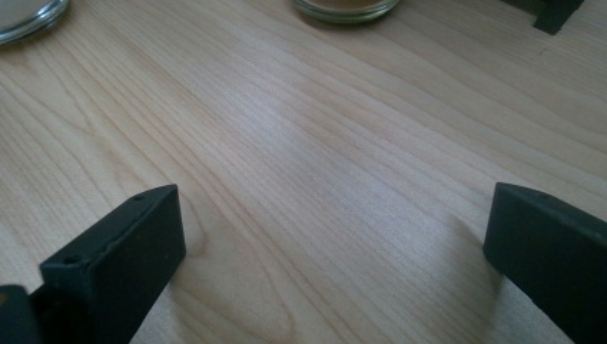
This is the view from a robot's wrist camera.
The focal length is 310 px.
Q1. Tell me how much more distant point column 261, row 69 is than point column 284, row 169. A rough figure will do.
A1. Around 2 centimetres deeper.

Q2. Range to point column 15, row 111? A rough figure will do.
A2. The depth is 11 centimetres.

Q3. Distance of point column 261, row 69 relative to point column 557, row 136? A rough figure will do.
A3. It comes to 12 centimetres.

